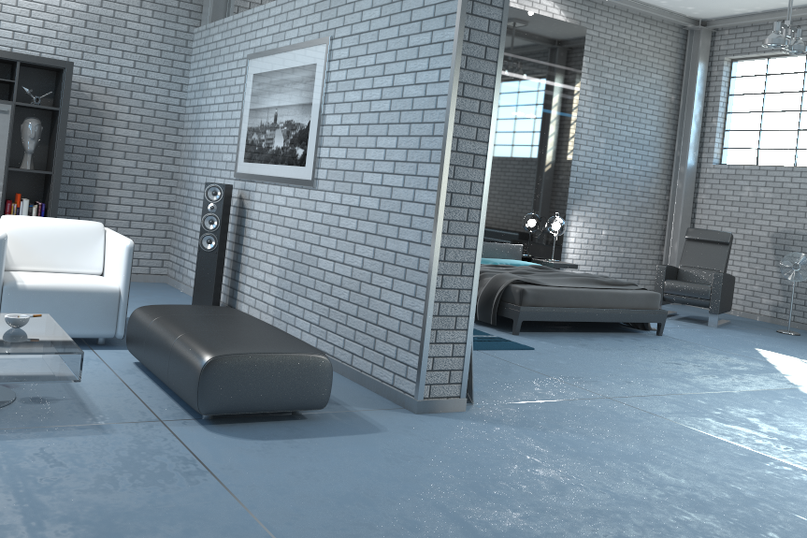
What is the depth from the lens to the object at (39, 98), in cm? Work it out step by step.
Edges: (22, 89), (52, 94)
Physical span across the line of sight ≈ 25.7 cm
Span in the image = √((52 - 22)² + (94 - 89)²) = 30 px
Focal length ≈ 830 px
Distance = focal length · physical span / span in the image = 830 · 25.7 / 30 = 711.0 cm
